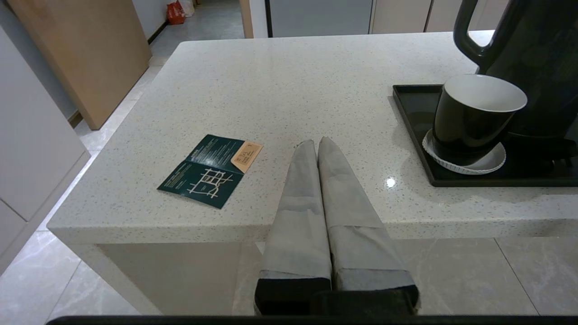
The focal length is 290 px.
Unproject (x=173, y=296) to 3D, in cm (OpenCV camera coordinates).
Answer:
(-22.6, 25.2, 56.5)

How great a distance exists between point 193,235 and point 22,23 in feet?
6.070

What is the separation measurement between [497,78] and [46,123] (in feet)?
6.038

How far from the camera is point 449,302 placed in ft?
3.463

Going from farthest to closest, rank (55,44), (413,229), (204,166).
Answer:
1. (55,44)
2. (204,166)
3. (413,229)

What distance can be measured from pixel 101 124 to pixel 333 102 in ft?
6.562

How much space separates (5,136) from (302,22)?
156.5cm

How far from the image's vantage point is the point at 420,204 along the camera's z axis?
0.359m

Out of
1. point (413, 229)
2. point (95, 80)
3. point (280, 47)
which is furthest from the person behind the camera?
point (95, 80)

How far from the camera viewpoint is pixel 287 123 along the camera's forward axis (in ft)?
1.616

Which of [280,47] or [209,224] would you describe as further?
[280,47]

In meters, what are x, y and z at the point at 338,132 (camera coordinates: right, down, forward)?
(0.078, -0.056, 0.471)

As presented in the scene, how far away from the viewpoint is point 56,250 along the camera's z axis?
1.296m

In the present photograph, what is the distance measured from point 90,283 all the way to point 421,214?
1348mm

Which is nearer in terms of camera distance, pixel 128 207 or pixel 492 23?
pixel 128 207

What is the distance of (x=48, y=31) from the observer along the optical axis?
1.567 m

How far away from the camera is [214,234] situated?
355 millimetres

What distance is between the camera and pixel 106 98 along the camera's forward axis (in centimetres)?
206.0

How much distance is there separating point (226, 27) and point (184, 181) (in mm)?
3256

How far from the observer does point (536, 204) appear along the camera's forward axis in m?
0.354

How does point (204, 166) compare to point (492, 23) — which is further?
point (492, 23)

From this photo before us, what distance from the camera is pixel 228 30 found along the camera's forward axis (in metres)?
3.141

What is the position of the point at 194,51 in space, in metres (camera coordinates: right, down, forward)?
(-0.240, -0.291, 0.735)
